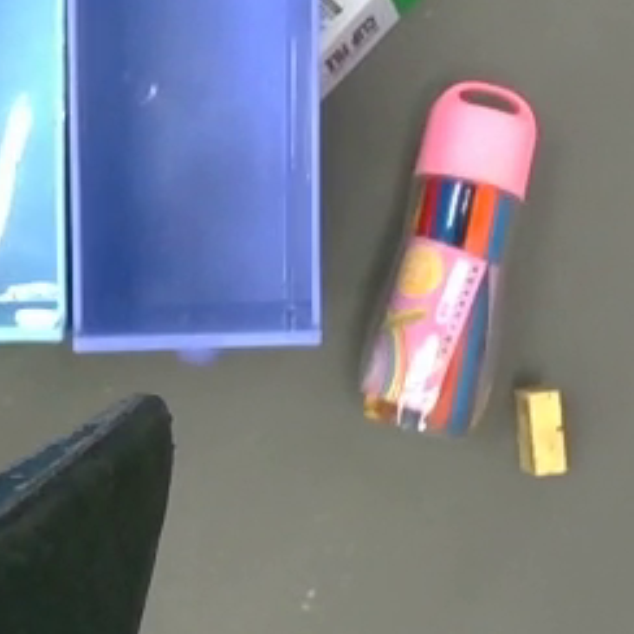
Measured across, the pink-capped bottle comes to 4 centimeters.
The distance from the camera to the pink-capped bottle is 36 centimeters.
